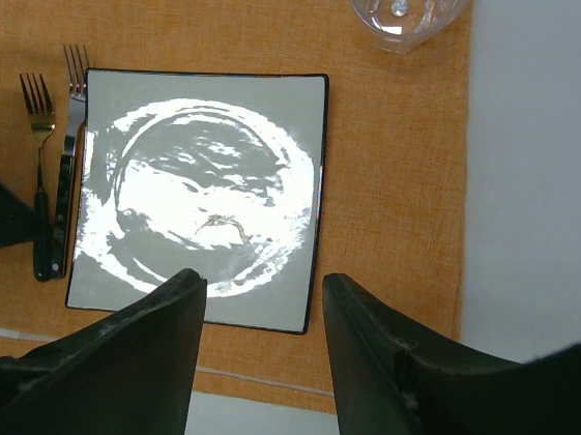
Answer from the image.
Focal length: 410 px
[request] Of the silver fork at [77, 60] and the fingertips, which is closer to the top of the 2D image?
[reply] The silver fork at [77, 60] is nearer the top of the 2D image than the fingertips.
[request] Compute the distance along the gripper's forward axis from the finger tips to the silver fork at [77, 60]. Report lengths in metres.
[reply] Something like 0.279 m.
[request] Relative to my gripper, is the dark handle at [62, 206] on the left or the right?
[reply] Left, no doubt.
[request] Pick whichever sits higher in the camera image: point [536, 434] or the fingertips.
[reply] The fingertips are higher in the camera image.
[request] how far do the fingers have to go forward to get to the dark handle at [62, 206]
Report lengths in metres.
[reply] About 0.173 m along the axis.
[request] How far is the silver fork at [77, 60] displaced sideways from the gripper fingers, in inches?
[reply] 6.9 in to the left to line up with the silver fork at [77, 60].
